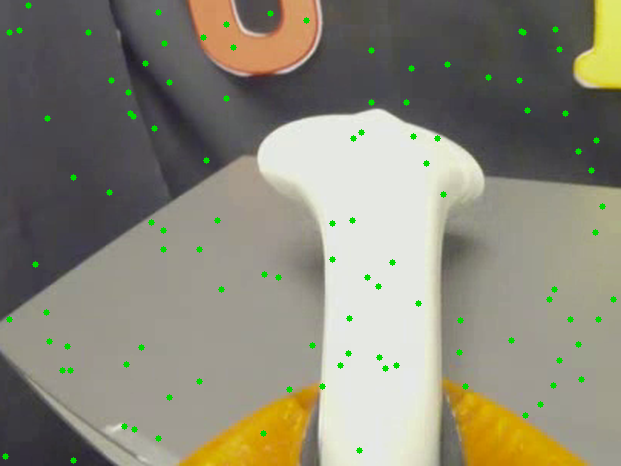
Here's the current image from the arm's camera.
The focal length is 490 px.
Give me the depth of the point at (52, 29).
~67.3 cm
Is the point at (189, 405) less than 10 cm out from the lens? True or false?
false
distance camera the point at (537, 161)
~59.5 cm
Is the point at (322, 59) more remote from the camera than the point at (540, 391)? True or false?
true
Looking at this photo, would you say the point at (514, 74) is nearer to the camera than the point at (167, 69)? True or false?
true
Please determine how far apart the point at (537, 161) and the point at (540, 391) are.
~49.2 cm
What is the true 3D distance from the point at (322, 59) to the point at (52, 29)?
~46.8 cm
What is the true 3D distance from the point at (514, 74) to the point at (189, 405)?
~54.6 cm
